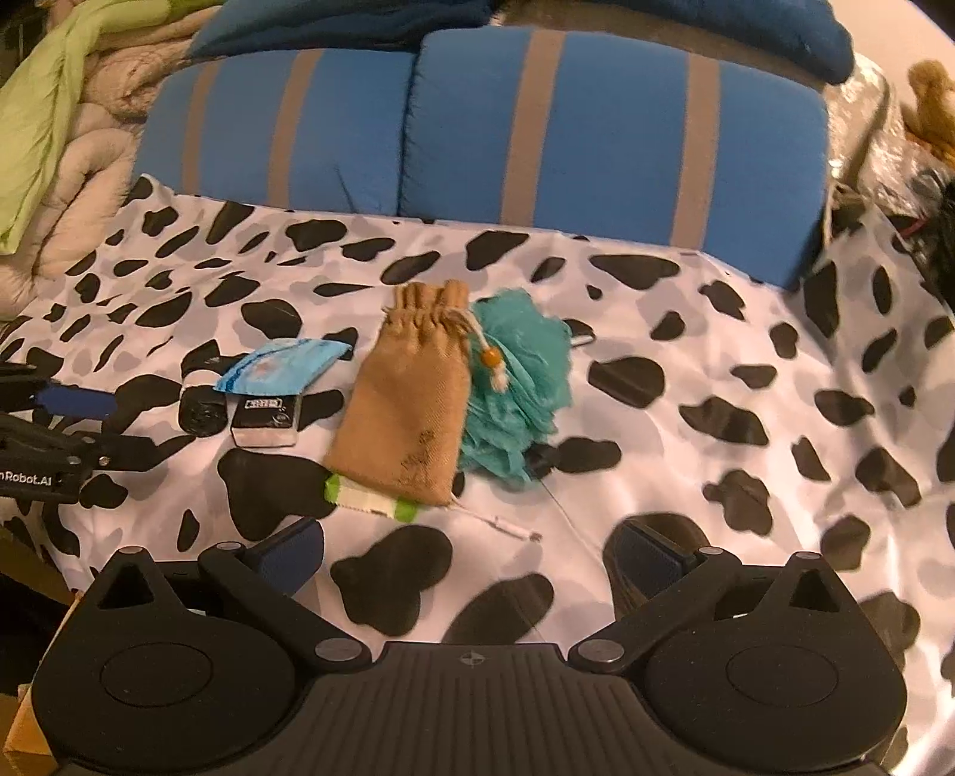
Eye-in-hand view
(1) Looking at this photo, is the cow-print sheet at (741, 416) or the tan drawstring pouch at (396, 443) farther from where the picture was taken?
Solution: I think the cow-print sheet.
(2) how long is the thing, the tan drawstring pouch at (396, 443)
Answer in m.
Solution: Probably 0.129 meters.
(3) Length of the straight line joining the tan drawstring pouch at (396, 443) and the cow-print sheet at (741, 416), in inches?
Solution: Somewhere around 11.2 inches.
